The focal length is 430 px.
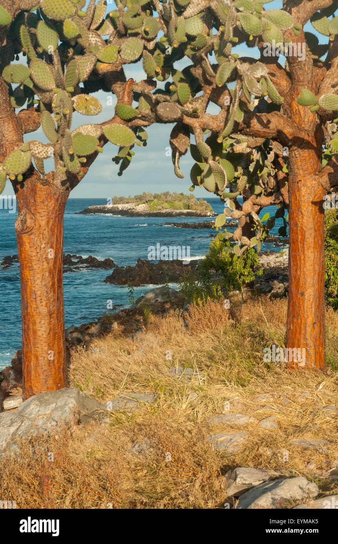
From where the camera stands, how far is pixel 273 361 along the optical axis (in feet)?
20.5

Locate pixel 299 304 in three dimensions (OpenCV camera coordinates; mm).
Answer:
(1842, 460, 5988)

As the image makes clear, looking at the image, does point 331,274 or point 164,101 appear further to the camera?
point 331,274

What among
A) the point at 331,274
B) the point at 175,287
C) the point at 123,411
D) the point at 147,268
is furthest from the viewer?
the point at 147,268

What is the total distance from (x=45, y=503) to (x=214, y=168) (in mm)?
4128

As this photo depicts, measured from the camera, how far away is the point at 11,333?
14992mm

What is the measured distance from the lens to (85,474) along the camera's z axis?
373 cm

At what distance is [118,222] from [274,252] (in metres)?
45.3

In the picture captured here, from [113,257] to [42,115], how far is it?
2977 cm

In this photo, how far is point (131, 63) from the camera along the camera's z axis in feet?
17.4

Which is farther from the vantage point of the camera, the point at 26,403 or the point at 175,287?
the point at 175,287

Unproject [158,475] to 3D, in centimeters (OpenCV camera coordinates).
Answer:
(-9, 181, 378)

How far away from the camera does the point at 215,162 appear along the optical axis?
18.1 feet

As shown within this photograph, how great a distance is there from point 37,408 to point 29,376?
67 cm

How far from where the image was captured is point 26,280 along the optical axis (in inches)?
215

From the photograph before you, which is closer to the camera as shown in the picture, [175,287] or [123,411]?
[123,411]

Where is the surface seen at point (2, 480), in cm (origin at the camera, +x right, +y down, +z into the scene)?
(-149, 186, 379)

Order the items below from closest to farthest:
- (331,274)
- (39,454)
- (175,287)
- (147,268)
1. (39,454)
2. (331,274)
3. (175,287)
4. (147,268)

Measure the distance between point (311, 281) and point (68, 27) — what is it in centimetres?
441

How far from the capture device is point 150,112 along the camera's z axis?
17.8 ft

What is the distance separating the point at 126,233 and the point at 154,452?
2163 inches

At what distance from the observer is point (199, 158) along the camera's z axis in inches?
240

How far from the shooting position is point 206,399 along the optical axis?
5355 millimetres
